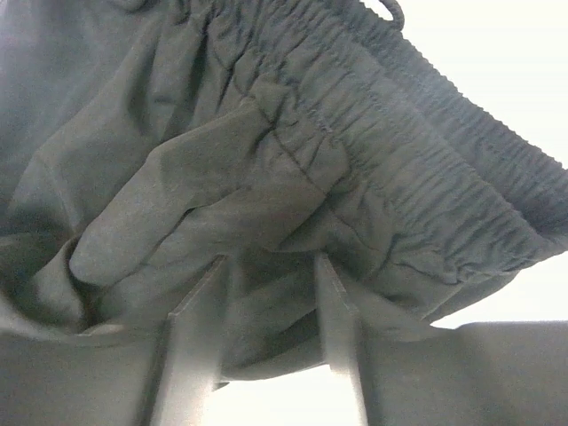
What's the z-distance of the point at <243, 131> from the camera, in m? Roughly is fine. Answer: The distance from the camera to the point at <243, 131> is 0.13 m.
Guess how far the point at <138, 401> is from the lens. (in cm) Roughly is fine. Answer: The point at <138, 401> has a depth from the camera of 6 cm.
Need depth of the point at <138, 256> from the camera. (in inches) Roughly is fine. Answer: The point at <138, 256> sits 6 in from the camera.
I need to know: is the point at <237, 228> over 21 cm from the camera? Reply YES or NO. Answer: NO
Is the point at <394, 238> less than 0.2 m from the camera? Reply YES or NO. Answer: YES
